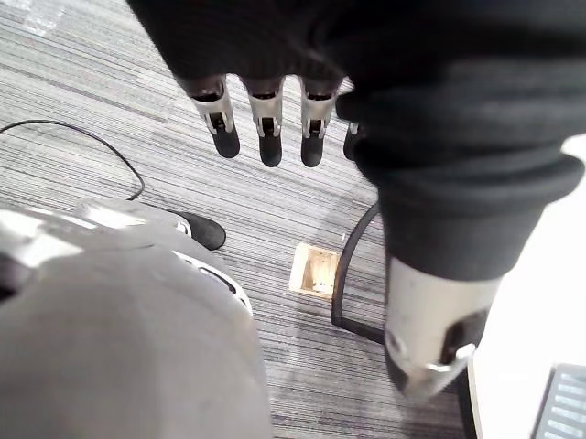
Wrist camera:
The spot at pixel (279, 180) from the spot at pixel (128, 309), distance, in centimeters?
About 56.0 cm apart.
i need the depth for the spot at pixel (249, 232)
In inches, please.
I'd estimate 24.5 in.
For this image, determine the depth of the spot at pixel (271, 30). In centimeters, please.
About 7.1 cm from the camera.
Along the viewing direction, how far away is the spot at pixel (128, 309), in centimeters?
Around 11.5 cm.
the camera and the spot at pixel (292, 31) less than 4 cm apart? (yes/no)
No
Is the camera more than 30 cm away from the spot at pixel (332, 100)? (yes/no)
No
